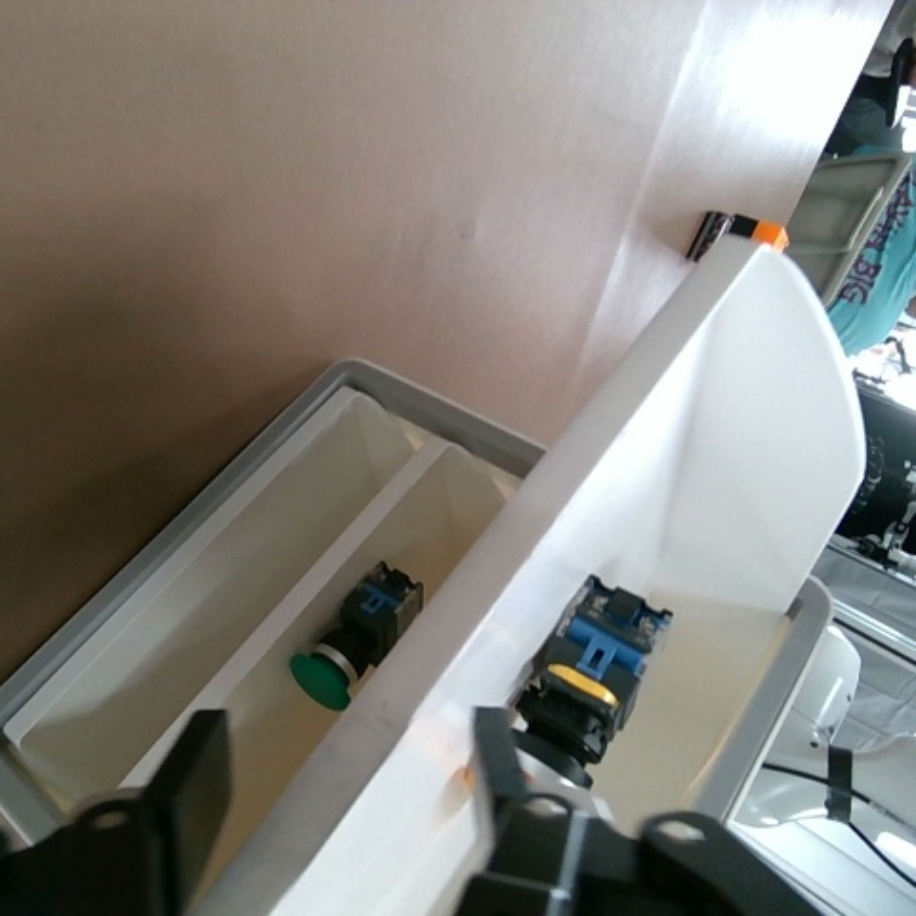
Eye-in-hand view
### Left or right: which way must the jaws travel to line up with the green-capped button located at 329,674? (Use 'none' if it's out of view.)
Left.

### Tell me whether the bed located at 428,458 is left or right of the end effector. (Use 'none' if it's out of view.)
none

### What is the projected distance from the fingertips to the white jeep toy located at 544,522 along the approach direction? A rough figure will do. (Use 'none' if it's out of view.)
none

